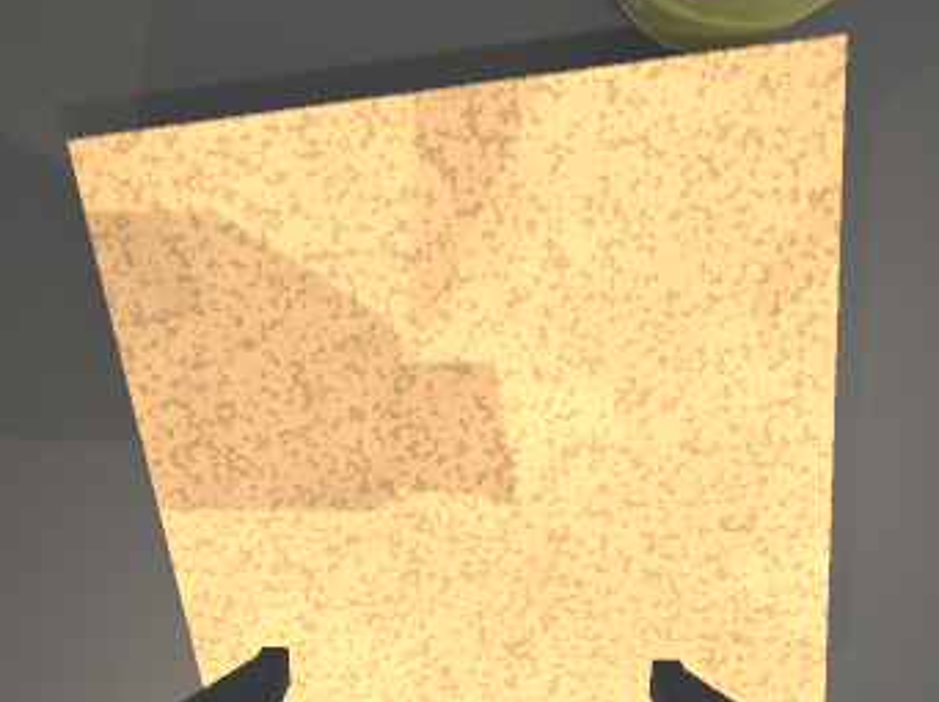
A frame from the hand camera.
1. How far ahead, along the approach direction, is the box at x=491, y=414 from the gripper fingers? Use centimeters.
6.1 centimeters.
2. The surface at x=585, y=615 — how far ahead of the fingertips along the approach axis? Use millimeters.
62 millimeters.
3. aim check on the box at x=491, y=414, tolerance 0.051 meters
Yes.
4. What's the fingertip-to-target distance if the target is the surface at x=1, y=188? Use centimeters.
20.4 centimeters.
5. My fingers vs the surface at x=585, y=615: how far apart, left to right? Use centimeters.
3.6 centimeters right.
